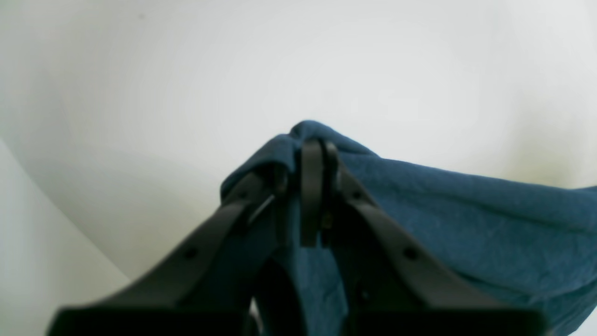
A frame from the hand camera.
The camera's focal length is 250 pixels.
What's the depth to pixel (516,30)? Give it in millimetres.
475 millimetres

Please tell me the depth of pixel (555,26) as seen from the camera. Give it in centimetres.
47 centimetres

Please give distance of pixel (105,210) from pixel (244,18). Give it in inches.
22 inches

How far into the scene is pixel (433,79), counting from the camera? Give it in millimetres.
509 millimetres

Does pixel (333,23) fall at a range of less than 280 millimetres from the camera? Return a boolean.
false

